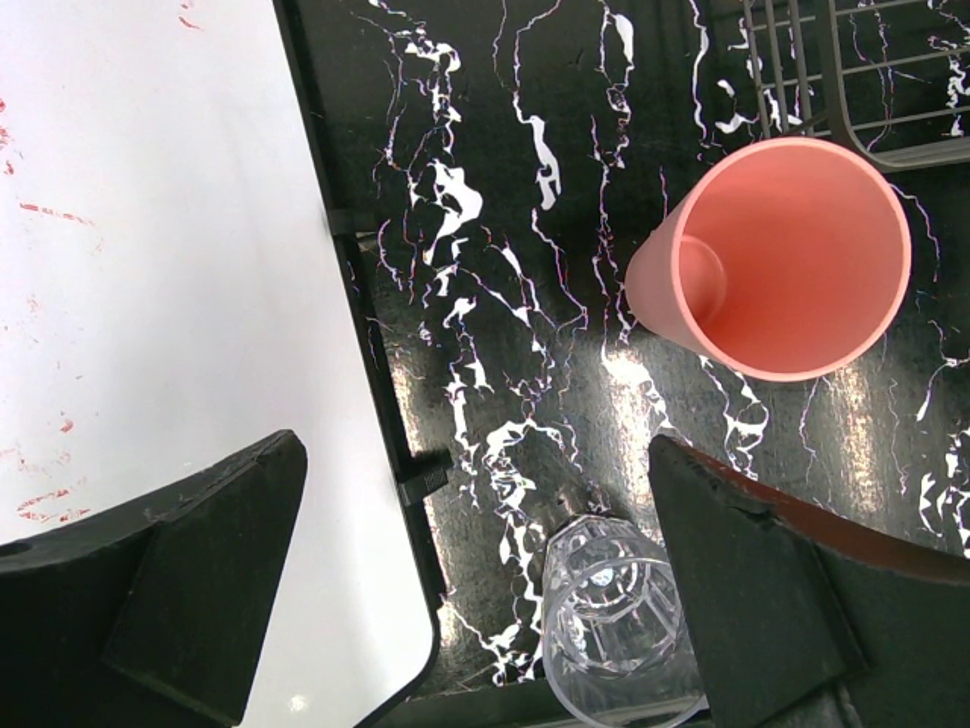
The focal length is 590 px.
Q: I need the distance from the fingertips to the pink cup. In inches, please.
A: about 8.1 inches
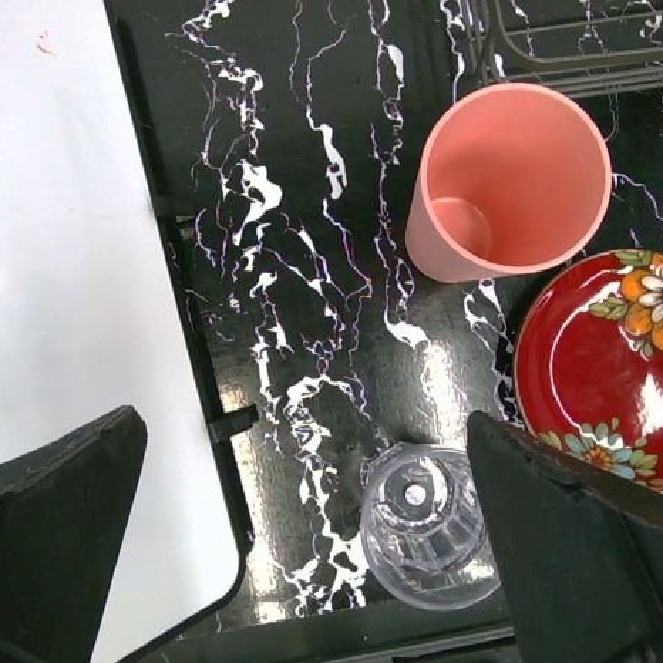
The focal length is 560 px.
Q: I need the distance from the fingertips to the pink cup. In inches, please.
A: about 9.3 inches
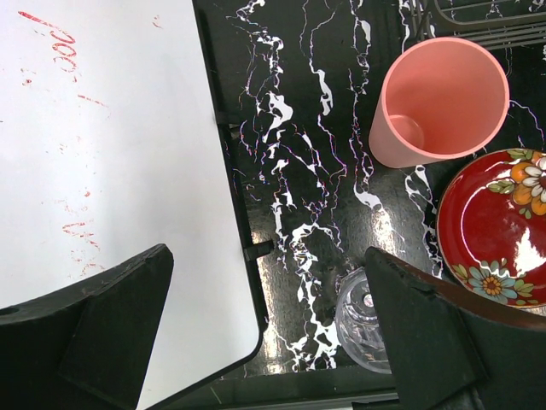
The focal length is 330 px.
Q: I need the distance from the fingertips to the pink cup. In inches, please.
A: about 9.6 inches
